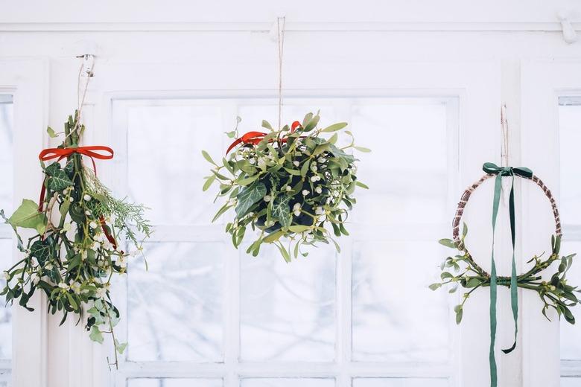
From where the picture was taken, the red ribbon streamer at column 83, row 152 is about 98.4 cm away.
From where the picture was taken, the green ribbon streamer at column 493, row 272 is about 100.2 cm away.
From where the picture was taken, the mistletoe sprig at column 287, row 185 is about 88.1 cm away.
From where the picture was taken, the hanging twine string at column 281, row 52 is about 102.7 cm away.
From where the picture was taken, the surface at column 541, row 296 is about 101.2 cm away.
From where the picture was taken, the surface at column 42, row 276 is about 99.3 cm away.
